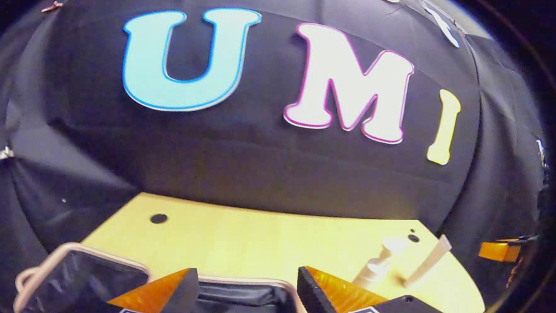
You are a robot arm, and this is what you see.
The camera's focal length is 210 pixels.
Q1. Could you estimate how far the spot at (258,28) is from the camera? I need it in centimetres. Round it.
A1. about 40 cm

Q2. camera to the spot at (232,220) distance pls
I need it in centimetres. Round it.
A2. about 57 cm

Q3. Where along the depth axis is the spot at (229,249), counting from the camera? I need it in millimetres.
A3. about 446 mm

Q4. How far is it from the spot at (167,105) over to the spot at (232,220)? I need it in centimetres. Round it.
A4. about 41 cm

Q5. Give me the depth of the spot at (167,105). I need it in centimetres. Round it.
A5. about 42 cm

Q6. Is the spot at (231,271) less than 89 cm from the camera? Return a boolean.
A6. true

